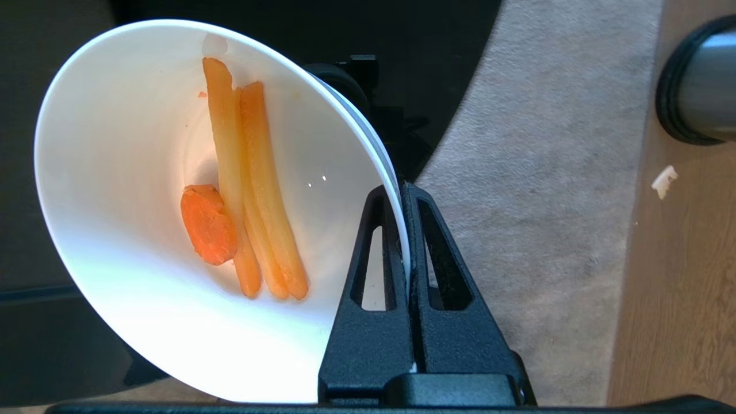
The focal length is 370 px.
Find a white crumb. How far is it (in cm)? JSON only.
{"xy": [664, 181], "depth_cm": 75.8}
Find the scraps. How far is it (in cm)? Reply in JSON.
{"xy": [241, 190], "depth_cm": 13.5}
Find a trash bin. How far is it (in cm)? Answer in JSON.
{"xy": [702, 80], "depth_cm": 63.2}
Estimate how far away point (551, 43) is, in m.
0.664
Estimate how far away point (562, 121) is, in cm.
71.0
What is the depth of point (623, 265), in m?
0.821
